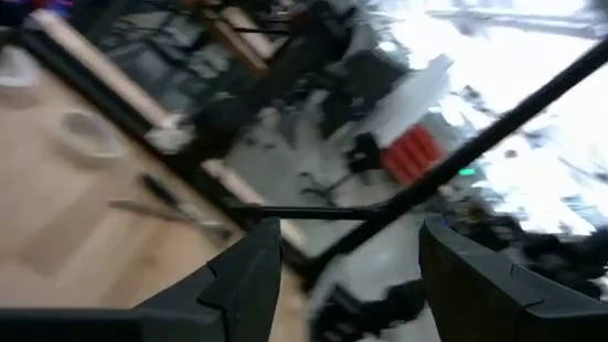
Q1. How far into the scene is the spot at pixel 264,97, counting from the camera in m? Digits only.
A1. 0.648

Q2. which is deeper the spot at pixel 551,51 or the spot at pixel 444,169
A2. spot at pixel 551,51

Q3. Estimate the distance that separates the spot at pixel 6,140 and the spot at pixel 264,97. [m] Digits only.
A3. 0.367

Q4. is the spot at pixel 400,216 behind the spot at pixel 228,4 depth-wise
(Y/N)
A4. N

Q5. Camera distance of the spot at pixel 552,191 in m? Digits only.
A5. 3.739

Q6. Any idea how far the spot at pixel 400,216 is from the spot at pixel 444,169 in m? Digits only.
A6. 0.132

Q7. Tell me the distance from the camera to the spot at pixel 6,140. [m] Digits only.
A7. 0.458

